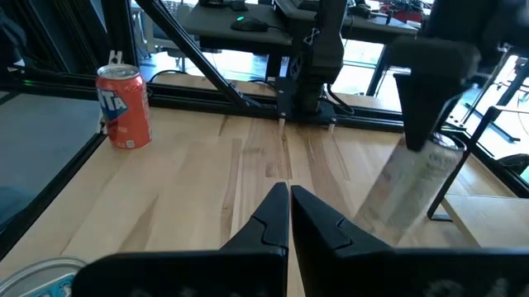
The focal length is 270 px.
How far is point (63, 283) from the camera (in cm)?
25.5
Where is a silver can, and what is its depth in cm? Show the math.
Location: (416, 172)
Endpoints: (384, 167), (432, 198)
Size in the image = √((432 - 384)² + (198 - 167)²) = 57 px
Real size ≈ 5.7 cm
Distance = focal length · real size / size in the image = 270 · 5.7 / 57 = 27.0 cm
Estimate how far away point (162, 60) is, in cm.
200.0
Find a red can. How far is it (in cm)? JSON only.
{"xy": [120, 82], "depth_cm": 37.1}
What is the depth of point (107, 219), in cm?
32.8
